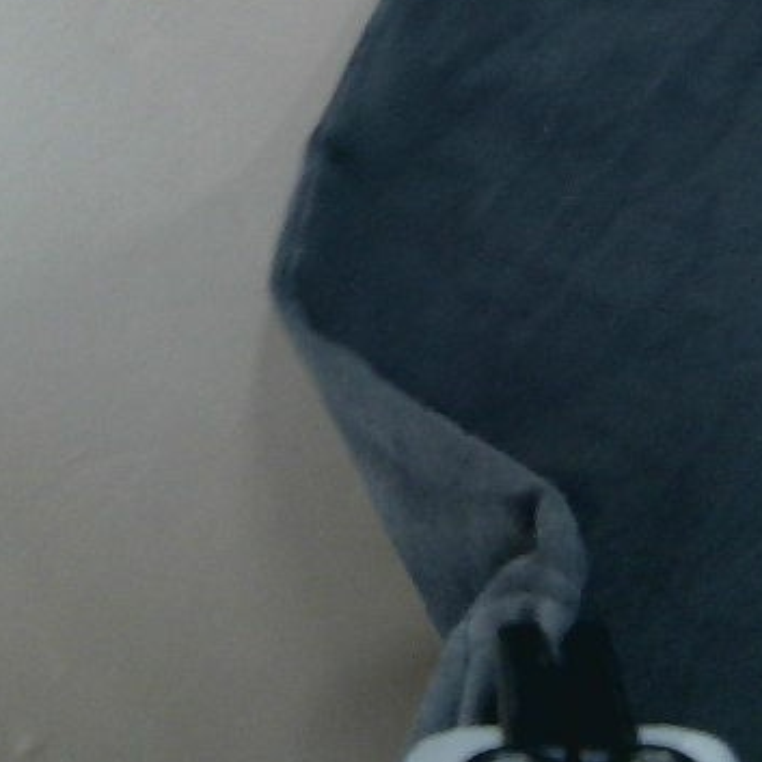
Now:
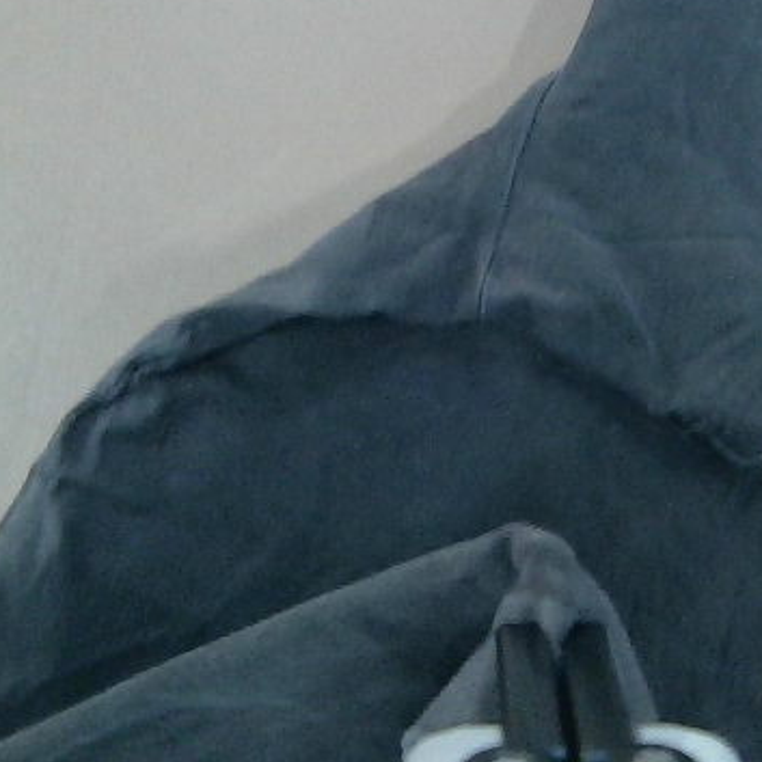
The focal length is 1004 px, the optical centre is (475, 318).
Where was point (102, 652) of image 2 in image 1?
out of view
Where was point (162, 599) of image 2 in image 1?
out of view
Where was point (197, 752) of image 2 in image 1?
out of view
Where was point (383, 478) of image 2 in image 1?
out of view
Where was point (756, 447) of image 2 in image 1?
out of view
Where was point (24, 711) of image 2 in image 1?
out of view
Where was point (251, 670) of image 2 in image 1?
out of view
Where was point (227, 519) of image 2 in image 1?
out of view
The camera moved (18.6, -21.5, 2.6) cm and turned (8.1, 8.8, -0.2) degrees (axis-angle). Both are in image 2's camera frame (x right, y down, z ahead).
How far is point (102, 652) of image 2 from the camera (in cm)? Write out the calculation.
In image 1: out of view, so can't triangulate
Depth by eye ≈ 22.3 cm
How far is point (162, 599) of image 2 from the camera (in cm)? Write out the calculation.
In image 1: out of view, so can't triangulate
Depth by eye ≈ 22.9 cm
